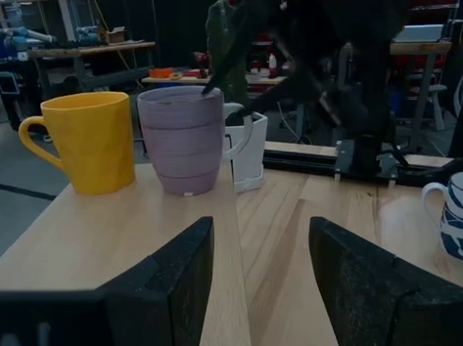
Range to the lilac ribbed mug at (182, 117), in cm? 28.8cm
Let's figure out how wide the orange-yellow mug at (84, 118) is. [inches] 4.3in
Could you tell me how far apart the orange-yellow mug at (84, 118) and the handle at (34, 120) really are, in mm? 65mm
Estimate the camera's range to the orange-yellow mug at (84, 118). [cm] 30.2cm
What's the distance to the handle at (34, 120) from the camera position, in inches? 12.7in
